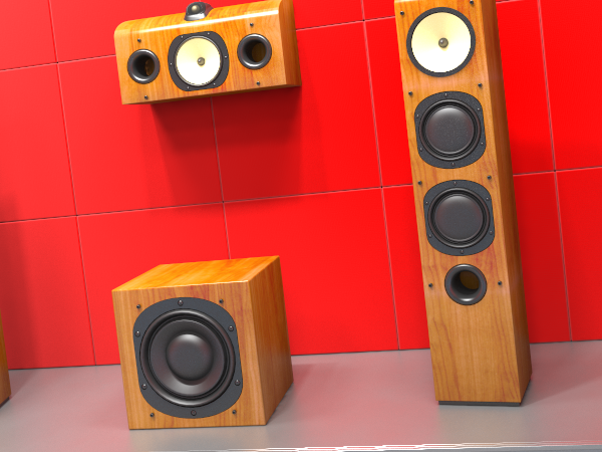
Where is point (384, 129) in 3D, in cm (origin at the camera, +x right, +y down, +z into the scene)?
(25, -29, 266)

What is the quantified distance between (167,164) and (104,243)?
34 centimetres

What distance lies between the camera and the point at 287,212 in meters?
2.75

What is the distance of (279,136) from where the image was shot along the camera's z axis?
8.92 feet

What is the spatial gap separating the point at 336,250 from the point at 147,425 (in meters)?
0.81

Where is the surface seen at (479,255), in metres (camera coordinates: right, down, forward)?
(0.42, 0.07, 2.13)

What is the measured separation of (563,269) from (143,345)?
1227 millimetres

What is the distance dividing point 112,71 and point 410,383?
1327mm

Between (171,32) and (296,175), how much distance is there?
58 cm

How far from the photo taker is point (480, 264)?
83.8 inches

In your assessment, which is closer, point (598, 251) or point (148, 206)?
point (598, 251)

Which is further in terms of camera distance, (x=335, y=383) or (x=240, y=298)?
(x=335, y=383)

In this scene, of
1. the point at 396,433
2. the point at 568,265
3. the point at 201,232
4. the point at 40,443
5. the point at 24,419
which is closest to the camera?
the point at 396,433

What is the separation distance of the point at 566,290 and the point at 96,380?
1.44 metres

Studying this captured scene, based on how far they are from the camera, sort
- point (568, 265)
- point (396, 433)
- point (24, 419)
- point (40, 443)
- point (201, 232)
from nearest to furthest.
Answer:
point (396, 433)
point (40, 443)
point (24, 419)
point (568, 265)
point (201, 232)

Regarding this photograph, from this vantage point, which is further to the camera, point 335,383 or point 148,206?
point 148,206

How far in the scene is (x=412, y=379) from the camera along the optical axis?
2.45 meters

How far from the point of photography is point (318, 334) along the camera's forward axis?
9.14 ft

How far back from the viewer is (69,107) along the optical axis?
284cm

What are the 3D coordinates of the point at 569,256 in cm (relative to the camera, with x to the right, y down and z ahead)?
(77, 9, 261)

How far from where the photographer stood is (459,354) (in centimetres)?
218

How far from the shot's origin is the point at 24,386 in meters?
2.79

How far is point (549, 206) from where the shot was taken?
2.60m
